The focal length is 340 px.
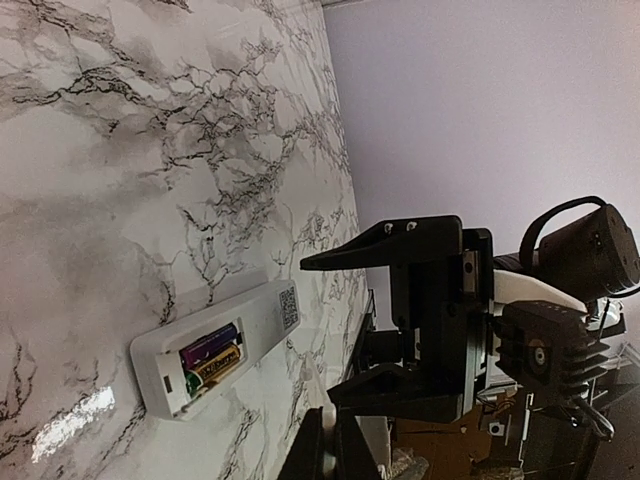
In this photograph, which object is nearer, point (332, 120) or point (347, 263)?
point (347, 263)

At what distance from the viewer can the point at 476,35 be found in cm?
63.8

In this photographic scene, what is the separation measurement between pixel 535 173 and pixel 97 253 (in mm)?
819

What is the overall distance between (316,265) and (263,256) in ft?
0.34

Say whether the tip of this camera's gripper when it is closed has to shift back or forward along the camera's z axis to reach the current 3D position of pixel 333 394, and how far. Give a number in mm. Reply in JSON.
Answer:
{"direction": "forward", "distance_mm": 83}

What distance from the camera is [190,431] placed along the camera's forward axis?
0.14 meters

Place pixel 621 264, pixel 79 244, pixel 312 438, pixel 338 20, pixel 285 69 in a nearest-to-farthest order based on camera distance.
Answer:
pixel 312 438 < pixel 79 244 < pixel 621 264 < pixel 285 69 < pixel 338 20

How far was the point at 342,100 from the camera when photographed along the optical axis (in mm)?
728

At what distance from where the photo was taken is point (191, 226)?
0.548ft

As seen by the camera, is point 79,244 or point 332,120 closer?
point 79,244

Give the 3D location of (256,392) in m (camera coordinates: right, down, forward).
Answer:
(-0.047, 0.097, 0.209)

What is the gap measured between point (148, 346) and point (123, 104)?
103mm

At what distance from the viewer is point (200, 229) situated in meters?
0.17

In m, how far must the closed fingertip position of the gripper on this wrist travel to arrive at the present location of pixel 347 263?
0.08

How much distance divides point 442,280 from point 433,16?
75.8cm

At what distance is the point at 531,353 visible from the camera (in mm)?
119

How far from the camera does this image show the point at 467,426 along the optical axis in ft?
6.90

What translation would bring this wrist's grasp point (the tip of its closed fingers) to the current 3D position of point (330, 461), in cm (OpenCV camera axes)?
(0.0, 0.2, -1.8)

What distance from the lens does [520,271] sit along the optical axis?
0.20 metres

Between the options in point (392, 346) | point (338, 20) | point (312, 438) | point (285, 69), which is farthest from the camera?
point (338, 20)

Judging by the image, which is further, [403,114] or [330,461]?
[403,114]

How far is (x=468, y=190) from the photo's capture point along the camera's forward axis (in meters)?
0.71

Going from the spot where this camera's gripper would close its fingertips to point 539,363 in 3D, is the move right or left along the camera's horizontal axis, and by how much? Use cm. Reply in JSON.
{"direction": "right", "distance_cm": 8.5}

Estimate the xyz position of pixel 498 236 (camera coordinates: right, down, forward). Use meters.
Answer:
(0.400, -0.025, 0.715)

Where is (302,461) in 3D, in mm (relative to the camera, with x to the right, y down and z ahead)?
(-5, 47, 64)

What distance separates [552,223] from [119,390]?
84.7cm

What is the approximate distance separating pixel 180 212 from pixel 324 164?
0.34 metres
